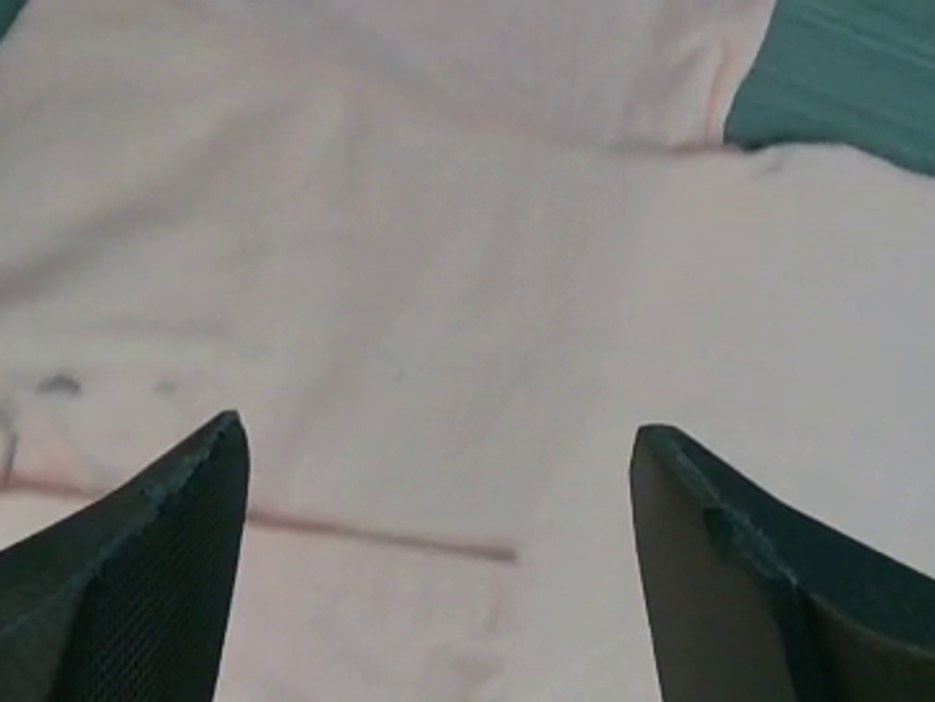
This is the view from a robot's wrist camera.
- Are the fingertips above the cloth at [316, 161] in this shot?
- no
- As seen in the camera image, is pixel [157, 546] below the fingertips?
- yes
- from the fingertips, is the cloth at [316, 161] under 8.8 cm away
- no
